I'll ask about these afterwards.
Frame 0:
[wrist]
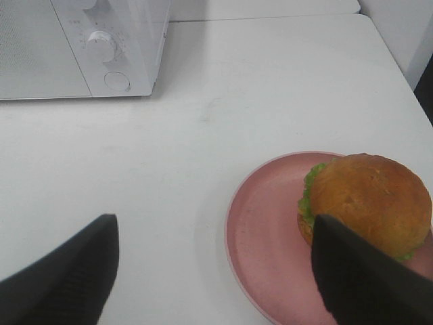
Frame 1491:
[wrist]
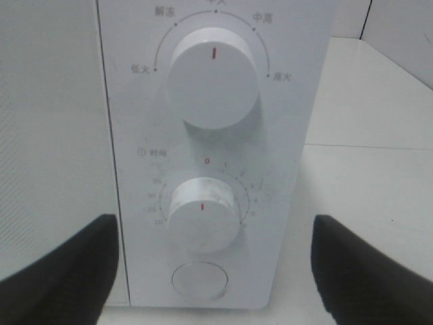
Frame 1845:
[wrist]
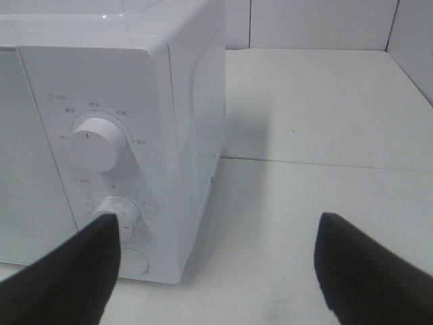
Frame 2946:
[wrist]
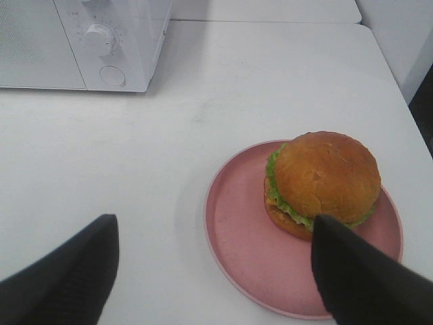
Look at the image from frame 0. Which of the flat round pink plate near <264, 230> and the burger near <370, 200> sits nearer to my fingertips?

burger

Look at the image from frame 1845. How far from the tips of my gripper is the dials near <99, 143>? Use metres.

0.146

